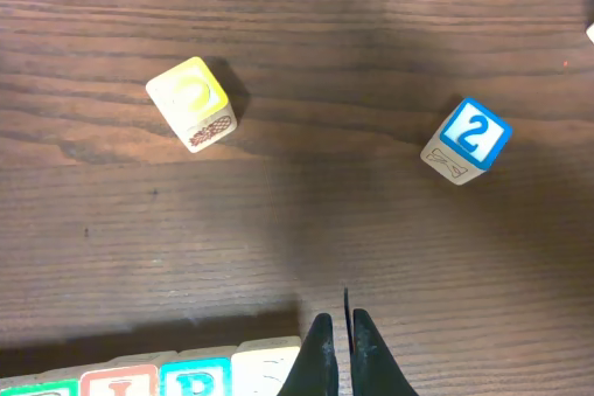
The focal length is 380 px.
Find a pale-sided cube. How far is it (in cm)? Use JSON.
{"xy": [186, 91], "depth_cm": 17.8}
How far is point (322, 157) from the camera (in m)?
0.211
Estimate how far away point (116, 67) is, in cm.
20.9
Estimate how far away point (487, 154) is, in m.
0.187
